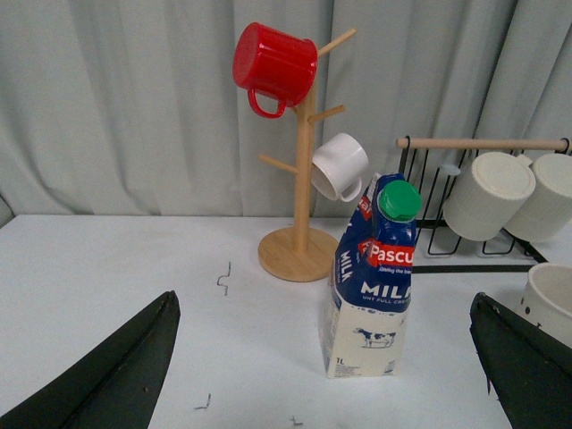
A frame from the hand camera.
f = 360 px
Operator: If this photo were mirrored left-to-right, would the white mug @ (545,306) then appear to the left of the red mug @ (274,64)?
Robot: yes
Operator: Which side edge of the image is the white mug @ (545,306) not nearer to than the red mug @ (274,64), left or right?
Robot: left
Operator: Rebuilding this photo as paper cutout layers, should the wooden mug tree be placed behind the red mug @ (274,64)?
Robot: yes
